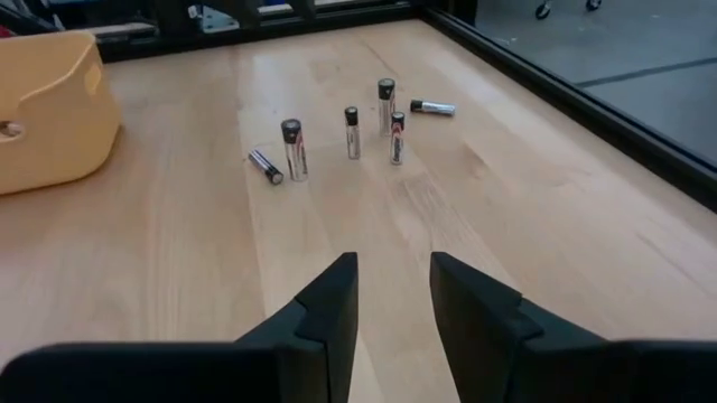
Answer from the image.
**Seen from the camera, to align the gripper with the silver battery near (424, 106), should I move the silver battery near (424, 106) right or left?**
Left.

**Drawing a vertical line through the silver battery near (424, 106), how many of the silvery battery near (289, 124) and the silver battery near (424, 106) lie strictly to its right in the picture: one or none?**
None.

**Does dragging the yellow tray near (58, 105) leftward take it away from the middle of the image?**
Yes.

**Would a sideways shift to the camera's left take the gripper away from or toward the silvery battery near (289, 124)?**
Toward.

